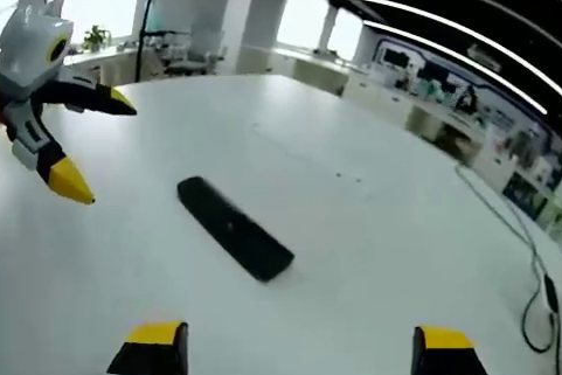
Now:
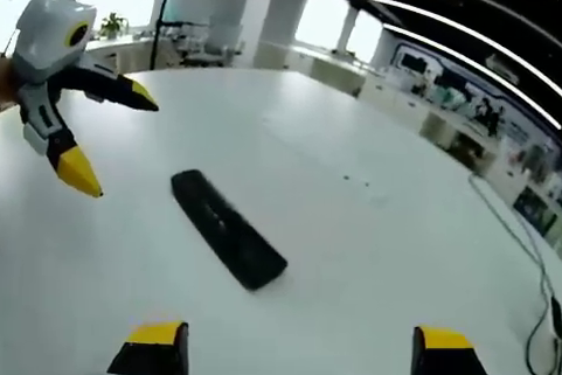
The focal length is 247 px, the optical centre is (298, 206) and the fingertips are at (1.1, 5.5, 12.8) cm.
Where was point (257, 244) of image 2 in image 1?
[264, 240]
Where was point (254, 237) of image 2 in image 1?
[260, 235]
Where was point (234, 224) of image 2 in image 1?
[240, 224]
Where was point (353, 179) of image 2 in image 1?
[345, 176]
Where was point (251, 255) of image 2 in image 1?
[259, 251]
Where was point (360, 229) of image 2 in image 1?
[356, 223]
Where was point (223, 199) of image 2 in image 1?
[228, 202]
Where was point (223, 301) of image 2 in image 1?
[231, 296]
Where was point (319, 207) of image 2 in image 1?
[316, 204]
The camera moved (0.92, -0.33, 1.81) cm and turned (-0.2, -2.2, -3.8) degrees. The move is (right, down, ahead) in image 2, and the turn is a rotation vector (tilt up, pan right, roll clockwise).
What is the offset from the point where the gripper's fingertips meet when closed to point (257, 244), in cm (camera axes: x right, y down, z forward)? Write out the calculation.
Match in image 1: (264, 240)
Lens distortion: small
Corrected for the turn = (264, 240) rotated by (0.2, 2.2, 3.8) degrees = (271, 237)
Parallax in x = 271 - 257 = 14 px
Pixels from centre = 271 - 298 = -27 px
Depth = (focal length * move right - pixels from centre * move ahead) / parallax = (247 * 0.92 - (-27) * 1.81) / 14 = (227.24 - (-48.87)) / 14 = 276.11 / 14 = 19.7 cm
Right of the camera = (x - centre x) * depth / focal length = (257 - 298) * 19.7 / 247 = -3.3 cm
Down from the camera = (y - centre y) * depth / focal length = (244 - 206) * 19.7 / 247 = 3.0 cm
Offset = (right, down, depth) - fingertips = (-3.3, 3.0, 19.7) - (1.1, 5.5, 12.8) = (-4.4, -2.5, 6.9) cm
If I closed now, would that point be between the fingertips? no
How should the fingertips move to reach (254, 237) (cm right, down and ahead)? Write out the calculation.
Match in image 1: (260, 235)
Lens distortion: small
Corrected for the turn = (260, 235) rotated by (0.2, 2.2, 3.8) degrees = (268, 232)
Parallax in x = 268 - 254 = 14 px
Pixels from centre = 268 - 298 = -30 px
Depth = (focal length * move right - pixels from centre * move ahead) / parallax = (247 * 0.92 - (-30) * 1.81) / 14 = (227.24 - (-54.3)) / 14 = 281.54 / 14 = 20.1 cm
Right of the camera = (x - centre x) * depth / focal length = (254 - 298) * 20.1 / 247 = -3.6 cm
Down from the camera = (y - centre y) * depth / focal length = (237 - 206) * 20.1 / 247 = 2.5 cm
Offset = (right, down, depth) - fingertips = (-3.6, 2.5, 20.1) - (1.1, 5.5, 12.8) = (-4.7, -3.0, 7.3) cm
If I closed now, would that point be between the fingertips? no
